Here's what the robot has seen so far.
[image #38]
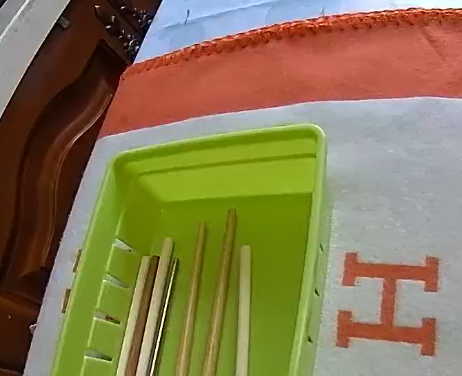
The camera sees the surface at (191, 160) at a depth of 9 inches.
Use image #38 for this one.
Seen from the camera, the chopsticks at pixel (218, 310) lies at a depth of 8 inches.
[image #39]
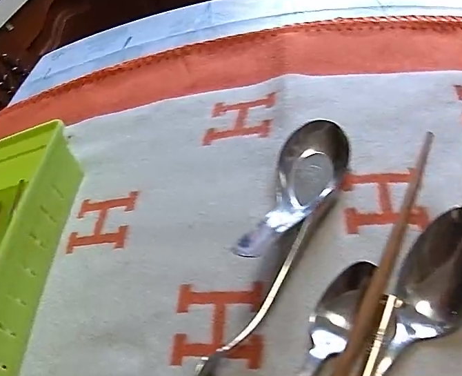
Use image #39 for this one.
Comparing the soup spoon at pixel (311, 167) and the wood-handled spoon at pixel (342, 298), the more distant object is the soup spoon.
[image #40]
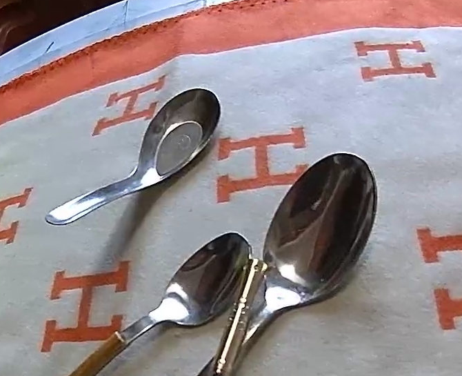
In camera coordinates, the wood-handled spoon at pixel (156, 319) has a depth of 6 inches.
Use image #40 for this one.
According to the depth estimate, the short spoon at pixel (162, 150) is 9 inches from the camera.
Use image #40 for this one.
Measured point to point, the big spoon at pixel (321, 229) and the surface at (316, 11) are 9 inches apart.
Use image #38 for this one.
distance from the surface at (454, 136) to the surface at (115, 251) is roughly 8 inches
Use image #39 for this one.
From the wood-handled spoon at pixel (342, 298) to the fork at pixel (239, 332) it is 2 inches.
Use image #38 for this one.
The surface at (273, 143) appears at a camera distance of 8 inches.
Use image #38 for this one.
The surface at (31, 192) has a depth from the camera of 14 inches.
